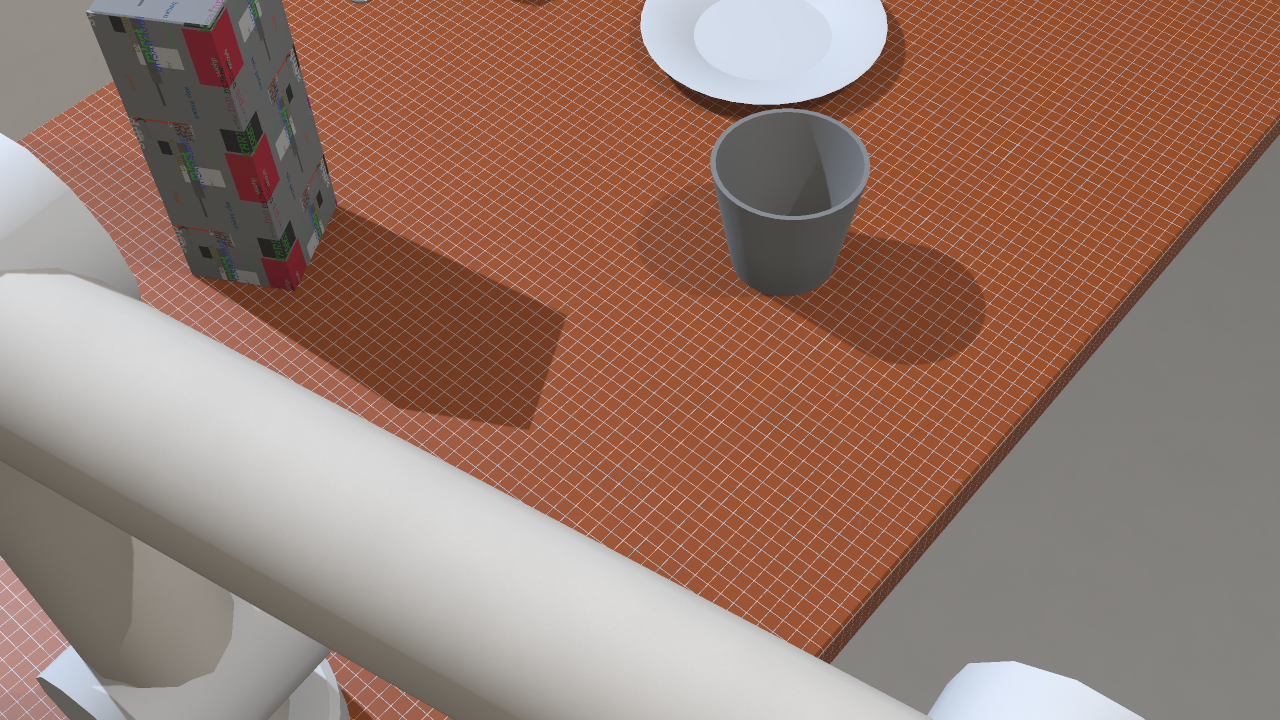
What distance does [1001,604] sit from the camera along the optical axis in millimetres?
1557

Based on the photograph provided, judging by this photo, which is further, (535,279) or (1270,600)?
(1270,600)

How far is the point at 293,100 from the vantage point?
2.682ft

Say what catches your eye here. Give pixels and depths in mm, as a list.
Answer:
- box (223, 131): 765 mm

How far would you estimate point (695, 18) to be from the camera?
100.3cm

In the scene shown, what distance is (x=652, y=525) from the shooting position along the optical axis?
755mm

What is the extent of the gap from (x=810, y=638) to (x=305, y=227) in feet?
1.270

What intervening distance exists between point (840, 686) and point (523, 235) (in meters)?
0.545

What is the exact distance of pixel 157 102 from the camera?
75.9 cm

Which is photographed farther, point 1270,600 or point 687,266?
point 1270,600

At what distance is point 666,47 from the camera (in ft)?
3.193

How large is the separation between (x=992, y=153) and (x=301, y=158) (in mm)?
429

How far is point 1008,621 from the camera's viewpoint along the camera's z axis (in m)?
1.544

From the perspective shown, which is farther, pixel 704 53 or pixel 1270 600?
pixel 1270 600

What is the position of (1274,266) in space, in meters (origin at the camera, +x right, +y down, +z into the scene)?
(0.810, -0.119, 1.844)

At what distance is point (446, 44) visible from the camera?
1.001 m

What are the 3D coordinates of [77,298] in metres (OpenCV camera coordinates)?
(-0.167, -0.018, 0.428)

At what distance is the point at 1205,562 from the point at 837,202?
0.942 metres
